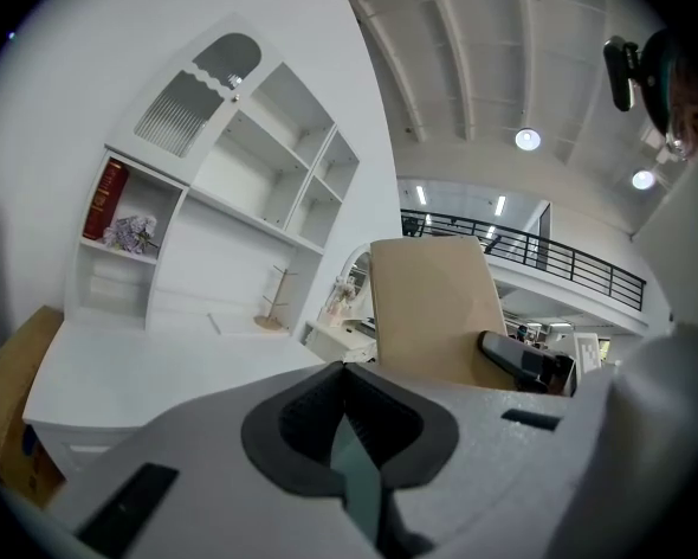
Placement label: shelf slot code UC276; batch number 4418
Query: For this image, is the camera closer to pixel 212,368 or not, when compared with pixel 328,351? Return a boolean.
Result: True
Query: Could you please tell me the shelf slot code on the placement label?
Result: The shelf slot code is UC276.
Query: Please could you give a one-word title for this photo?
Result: Workspace
Query: Verify: pixel 331,354 has smaller depth from the camera than the point at 438,314. Return a boolean.
Result: False
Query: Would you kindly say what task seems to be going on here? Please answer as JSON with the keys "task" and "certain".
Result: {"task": "unclear; the gripper appears empty near a white desk with shelves", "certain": false}
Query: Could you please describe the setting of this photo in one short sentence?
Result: It is a bright indoor space with high ceilings, a railed upper level and white furniture.
